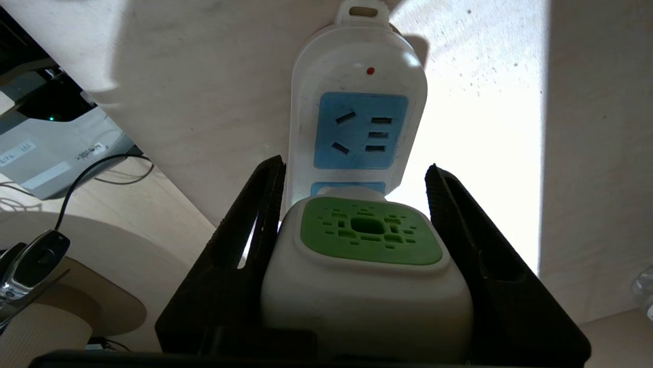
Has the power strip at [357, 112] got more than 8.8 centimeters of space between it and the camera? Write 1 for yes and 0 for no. 1
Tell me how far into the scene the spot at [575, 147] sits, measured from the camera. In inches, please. 8.0 inches
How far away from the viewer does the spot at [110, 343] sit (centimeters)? 172.1 centimeters
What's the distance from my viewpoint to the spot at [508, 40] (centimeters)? 15.6 centimeters
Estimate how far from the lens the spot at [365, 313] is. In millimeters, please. 68 millimeters
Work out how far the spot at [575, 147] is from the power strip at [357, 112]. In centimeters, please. 15.3 centimeters
